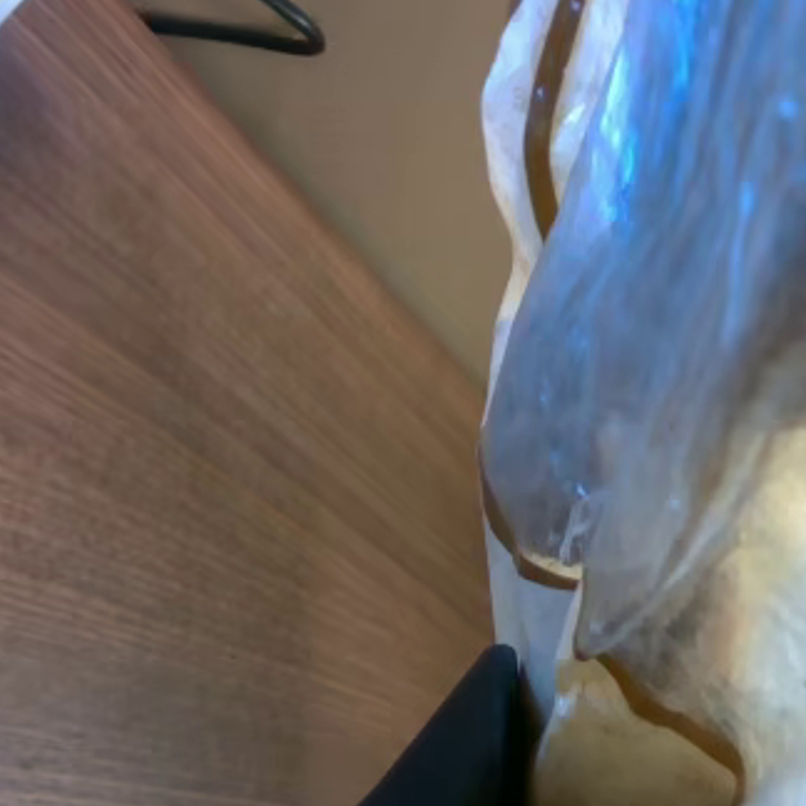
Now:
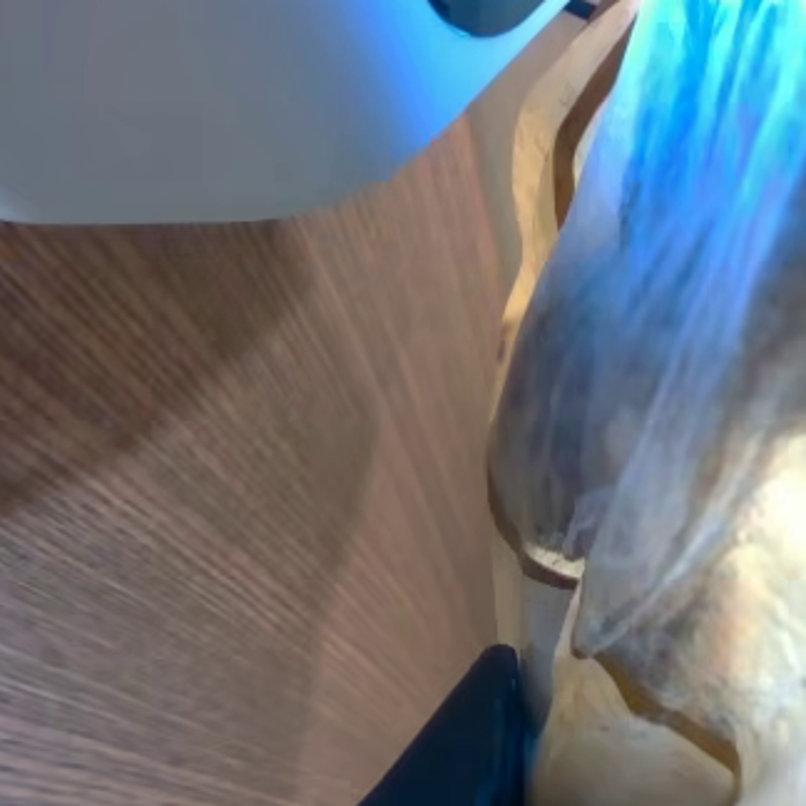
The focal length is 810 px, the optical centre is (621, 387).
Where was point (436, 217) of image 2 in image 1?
[277, 264]
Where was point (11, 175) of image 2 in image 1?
out of view
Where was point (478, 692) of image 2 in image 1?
on the gripper
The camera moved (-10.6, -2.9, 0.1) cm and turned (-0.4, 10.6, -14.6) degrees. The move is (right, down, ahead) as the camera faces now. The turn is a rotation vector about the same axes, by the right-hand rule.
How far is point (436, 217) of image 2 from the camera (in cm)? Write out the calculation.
In image 1: (277, 264)
Lens distortion: small
With the camera's turn undone = (277, 264) rotated by (0.4, -10.6, 14.6) degrees = (133, 134)
Parallax in x = 133 - 436 = -303 px
Pixels from centre = 133 - 621 = -488 px
Depth = (focal length × move right - pixels from centre × move ahead) / parallax = (810 × (-10.6) - (-488) × 0.1) / (-303) = (-8586 - (-48.8)) / (-303) = -8537.2 / (-303) = 28.2 cm
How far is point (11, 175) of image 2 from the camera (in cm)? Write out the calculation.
In image 1: out of view, so can't triangulate
Depth by eye ≈ 7.6 cm
